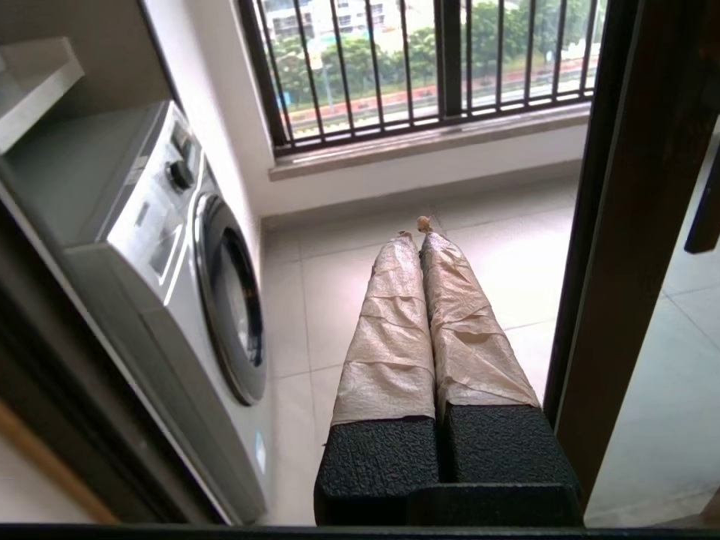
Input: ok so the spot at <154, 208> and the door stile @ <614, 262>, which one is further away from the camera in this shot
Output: Of the spot at <154, 208> and the door stile @ <614, 262>, the camera is farther from the spot at <154, 208>.
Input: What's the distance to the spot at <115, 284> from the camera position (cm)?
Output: The spot at <115, 284> is at a depth of 71.6 cm.
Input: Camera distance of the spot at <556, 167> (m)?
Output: The spot at <556, 167> has a depth from the camera of 2.049 m.
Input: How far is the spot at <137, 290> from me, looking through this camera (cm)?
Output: The camera is separated from the spot at <137, 290> by 72.7 cm.
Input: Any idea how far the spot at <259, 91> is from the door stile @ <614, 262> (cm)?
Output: Measured in 3D, the distance from the spot at <259, 91> to the door stile @ <614, 262> is 177.4 cm.
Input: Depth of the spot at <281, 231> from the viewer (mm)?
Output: The distance from the camera to the spot at <281, 231> is 2102 mm.
